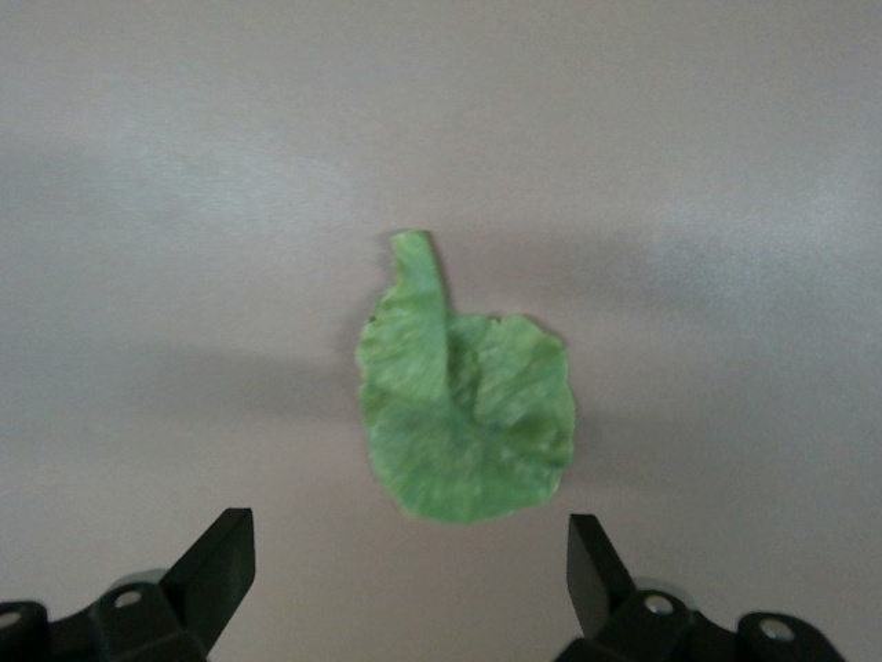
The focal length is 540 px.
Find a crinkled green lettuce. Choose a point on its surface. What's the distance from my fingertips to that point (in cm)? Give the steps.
Where the fingertips would meet: at (411, 539), depth ≈ 16.4 cm
Crinkled green lettuce: at (463, 393), depth ≈ 26.3 cm
Ahead = object depth − fingertip depth = 26.3 − 16.4 = 9.9 cm
Right of the fingertips ≈ 1.9 cm
Down from the fingertips ≈ -3.4 cm
Total distance = √(ahead² + right² + down²) = √(9.9² + 1.9² + (-3.4)²) = 10.6 cm
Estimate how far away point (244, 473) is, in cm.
27.4
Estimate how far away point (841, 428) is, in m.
0.267
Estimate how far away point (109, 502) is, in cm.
27.8
